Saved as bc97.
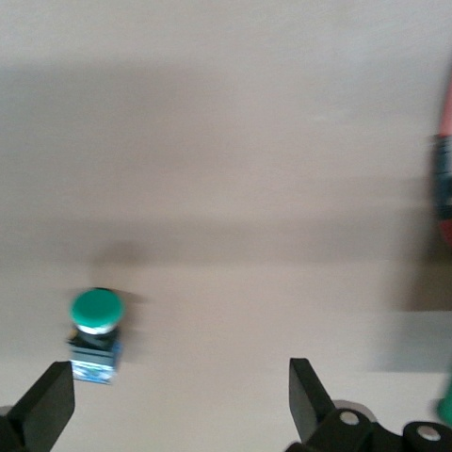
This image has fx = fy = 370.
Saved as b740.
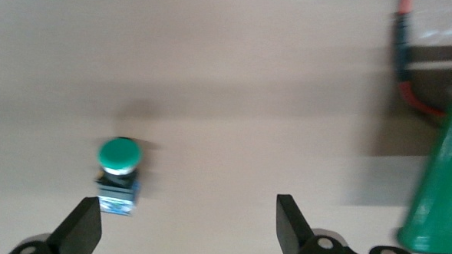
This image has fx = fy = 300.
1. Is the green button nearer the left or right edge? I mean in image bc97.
left
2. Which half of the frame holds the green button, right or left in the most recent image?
left
